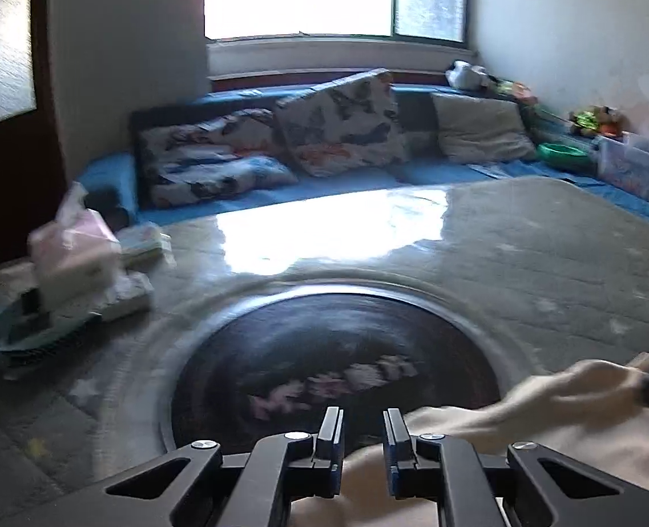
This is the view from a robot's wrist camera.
The depth of the spot at pixel (128, 4) is 1.58 m.
The spot at pixel (275, 279) and the spot at pixel (1, 354) are 0.26 m apart.
From the spot at pixel (317, 415) to the spot at pixel (423, 119) it is 2.22 m.
In this photo, of the spot at pixel (610, 6) and the spot at pixel (317, 415), the more distant one is the spot at pixel (610, 6).
Relative to the camera, the spot at pixel (423, 119) sits at a depth of 2.21 m.
Measured point to point, the spot at pixel (112, 211) and the spot at pixel (610, 6) are 2.72 m apart.
The z-distance from the camera to the spot at pixel (112, 211) is 1.18 m.
